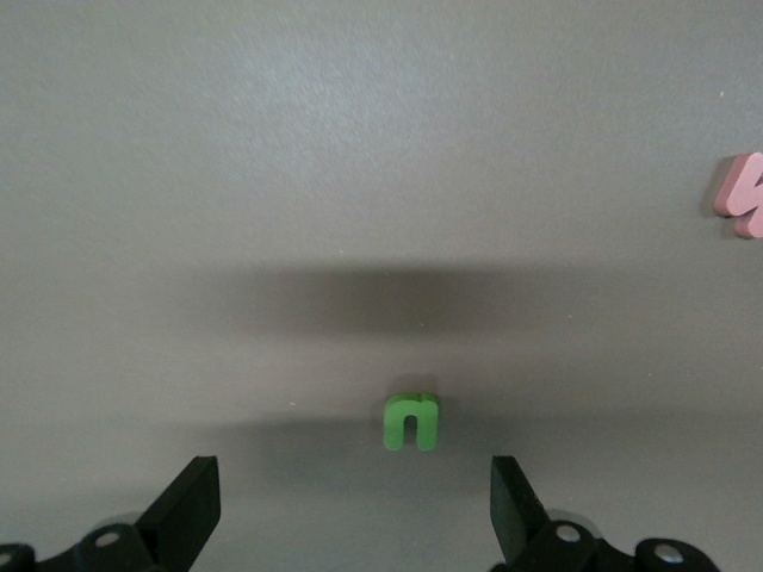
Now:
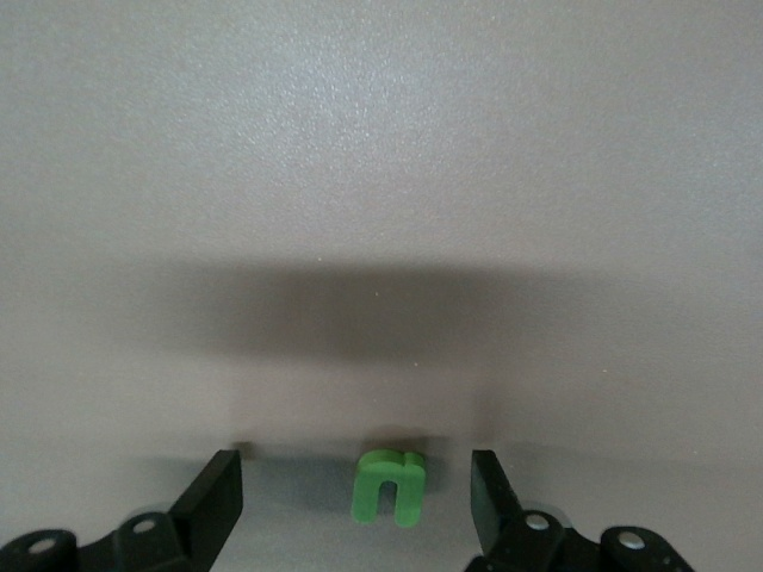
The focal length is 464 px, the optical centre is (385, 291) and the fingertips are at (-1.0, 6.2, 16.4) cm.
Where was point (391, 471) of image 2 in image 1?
[412, 407]
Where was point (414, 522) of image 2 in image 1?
[433, 446]
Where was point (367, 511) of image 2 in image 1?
[396, 441]
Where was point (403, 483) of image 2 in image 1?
[421, 416]
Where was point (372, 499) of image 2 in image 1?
[399, 431]
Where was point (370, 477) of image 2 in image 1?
[396, 413]
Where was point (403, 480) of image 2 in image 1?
[421, 414]
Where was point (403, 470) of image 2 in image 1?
[421, 406]
